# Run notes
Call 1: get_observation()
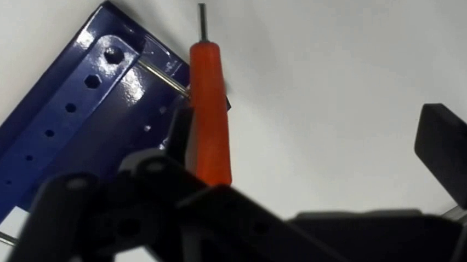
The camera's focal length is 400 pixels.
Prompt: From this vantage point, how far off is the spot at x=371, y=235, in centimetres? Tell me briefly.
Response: About 8.8 centimeters from the camera.

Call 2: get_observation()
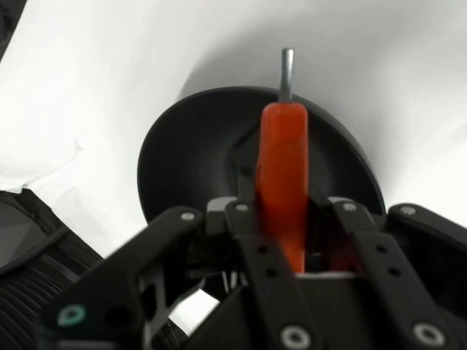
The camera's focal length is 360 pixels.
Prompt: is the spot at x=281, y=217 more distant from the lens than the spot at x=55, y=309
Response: yes

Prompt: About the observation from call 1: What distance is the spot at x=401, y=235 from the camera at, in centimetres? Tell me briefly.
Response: Somewhere near 8.8 centimeters.

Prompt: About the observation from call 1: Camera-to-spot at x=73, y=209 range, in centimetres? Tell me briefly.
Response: Close to 9.7 centimeters.

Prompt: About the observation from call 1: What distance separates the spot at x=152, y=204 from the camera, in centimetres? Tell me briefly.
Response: Close to 10.2 centimeters.

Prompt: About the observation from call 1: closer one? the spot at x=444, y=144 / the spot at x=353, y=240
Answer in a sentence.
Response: The spot at x=353, y=240 is closest.

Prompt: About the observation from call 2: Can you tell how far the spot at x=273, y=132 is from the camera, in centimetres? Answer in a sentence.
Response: It's roughly 14.8 centimeters from the lens.

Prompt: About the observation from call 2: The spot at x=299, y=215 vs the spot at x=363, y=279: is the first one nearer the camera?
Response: no

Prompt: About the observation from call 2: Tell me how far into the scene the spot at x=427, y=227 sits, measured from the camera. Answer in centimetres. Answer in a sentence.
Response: That's 11.9 centimeters.

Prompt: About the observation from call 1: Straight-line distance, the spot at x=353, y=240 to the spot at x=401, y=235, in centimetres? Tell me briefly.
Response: About 1.1 centimeters.

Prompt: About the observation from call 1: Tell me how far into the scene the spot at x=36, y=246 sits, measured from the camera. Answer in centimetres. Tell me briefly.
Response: Close to 8.6 centimeters.

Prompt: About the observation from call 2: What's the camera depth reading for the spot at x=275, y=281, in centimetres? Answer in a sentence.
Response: Its depth is about 8.6 centimeters.

